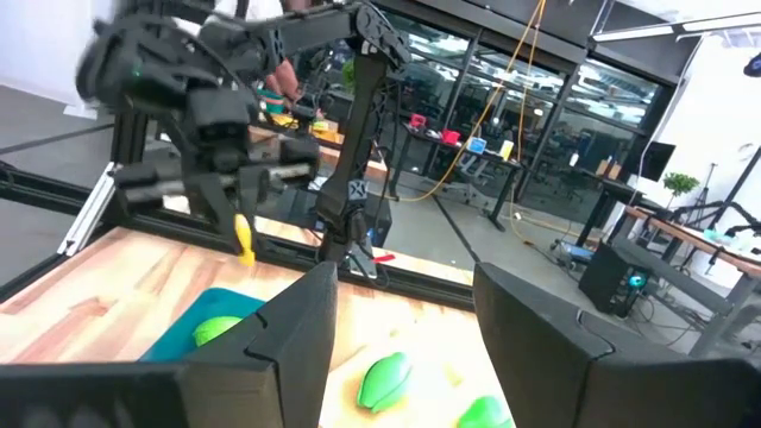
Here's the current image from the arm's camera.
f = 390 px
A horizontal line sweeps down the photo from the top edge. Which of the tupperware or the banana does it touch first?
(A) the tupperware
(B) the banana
B
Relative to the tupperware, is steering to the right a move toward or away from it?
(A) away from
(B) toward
A
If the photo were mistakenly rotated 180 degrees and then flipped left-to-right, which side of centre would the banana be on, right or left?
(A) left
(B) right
A
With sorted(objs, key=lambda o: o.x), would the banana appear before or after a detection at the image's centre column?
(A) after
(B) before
B
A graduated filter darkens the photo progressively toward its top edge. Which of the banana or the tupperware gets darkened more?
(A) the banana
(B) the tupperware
A
